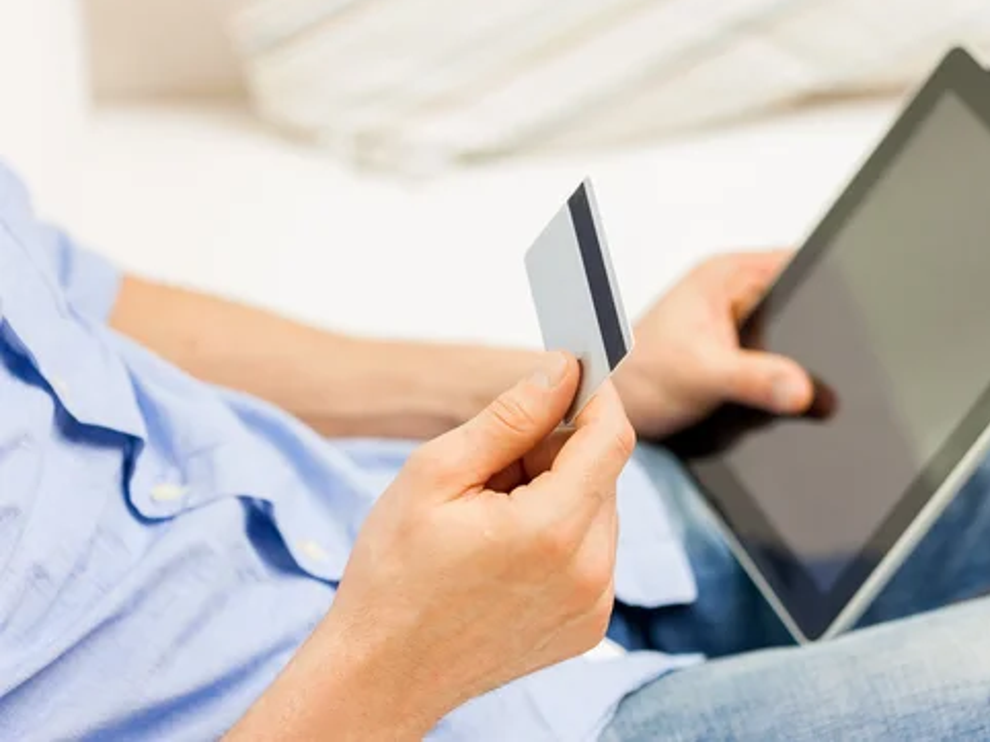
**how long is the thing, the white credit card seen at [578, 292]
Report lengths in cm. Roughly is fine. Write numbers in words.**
eight centimetres

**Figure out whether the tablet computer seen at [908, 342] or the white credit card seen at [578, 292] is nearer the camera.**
the white credit card

